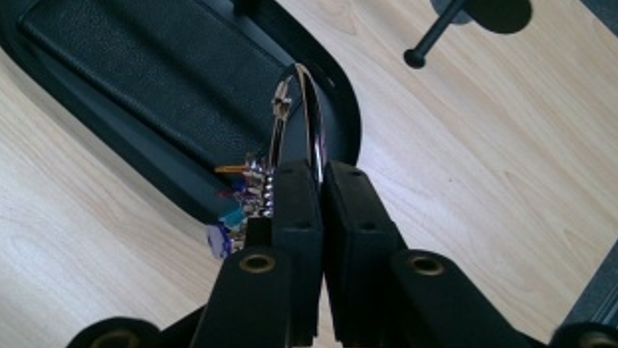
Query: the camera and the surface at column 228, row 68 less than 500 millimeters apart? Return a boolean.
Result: true
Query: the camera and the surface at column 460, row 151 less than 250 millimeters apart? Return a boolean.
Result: false
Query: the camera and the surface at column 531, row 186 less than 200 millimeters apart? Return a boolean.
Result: false
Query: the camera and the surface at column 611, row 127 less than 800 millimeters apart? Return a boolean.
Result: true
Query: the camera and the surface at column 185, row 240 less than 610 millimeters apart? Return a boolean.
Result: true
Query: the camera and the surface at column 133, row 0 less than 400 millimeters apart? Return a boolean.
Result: true
